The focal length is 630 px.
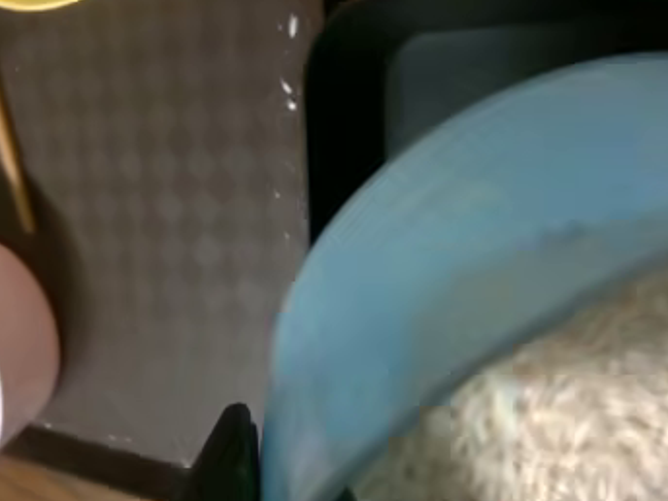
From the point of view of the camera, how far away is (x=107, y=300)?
272 millimetres

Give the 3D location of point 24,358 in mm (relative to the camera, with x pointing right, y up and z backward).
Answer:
(-137, -48, -265)

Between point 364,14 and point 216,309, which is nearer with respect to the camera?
point 364,14

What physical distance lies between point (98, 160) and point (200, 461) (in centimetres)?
20.7

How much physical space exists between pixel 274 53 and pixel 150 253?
3.88 inches

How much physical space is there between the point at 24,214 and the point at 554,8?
0.23m

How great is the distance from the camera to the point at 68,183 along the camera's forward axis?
0.27 meters

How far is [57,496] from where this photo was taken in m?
0.32

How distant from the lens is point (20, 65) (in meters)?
0.26

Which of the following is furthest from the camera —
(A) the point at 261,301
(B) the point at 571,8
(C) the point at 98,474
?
(C) the point at 98,474

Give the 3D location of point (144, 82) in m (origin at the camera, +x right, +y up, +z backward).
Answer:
(-0.074, 0.066, -0.238)

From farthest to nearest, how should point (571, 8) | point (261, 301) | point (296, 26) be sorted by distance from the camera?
point (261, 301) → point (296, 26) → point (571, 8)

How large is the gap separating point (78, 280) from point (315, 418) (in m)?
0.23

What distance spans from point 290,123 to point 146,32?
0.07m

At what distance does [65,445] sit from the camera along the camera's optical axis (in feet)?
1.01

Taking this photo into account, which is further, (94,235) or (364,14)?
(94,235)

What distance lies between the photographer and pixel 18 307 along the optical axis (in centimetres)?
26.8

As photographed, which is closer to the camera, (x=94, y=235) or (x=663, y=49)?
(x=663, y=49)

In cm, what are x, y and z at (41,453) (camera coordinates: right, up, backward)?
(-15.3, -10.7, -31.8)

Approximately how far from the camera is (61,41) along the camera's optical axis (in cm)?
25.0

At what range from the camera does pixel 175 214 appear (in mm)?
246

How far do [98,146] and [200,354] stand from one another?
97 millimetres

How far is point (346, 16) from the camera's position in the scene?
17.5cm
